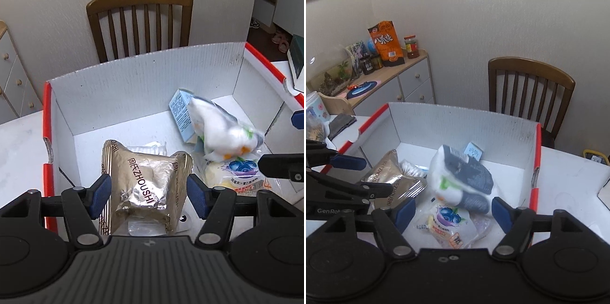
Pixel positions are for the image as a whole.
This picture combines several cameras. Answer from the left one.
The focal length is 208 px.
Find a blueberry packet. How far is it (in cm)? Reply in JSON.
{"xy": [240, 173], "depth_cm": 20.0}
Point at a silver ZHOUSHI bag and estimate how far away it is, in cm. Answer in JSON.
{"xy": [148, 180], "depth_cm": 17.7}
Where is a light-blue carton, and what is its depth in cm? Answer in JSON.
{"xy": [180, 109], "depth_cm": 28.1}
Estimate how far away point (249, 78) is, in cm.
27.9
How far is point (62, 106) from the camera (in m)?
0.250
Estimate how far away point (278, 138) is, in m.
0.245
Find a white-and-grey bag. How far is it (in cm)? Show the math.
Position in the image: (223, 132)
Edges: (204, 155), (230, 114)
Span in pixels = sqrt((230 - 204)^2 + (155 - 114)^2) = 49 px
Real span: about 4.8 cm
Distance from the camera = focal length * real span / span in pixels = 208 * 4.8 / 49 = 20.4 cm
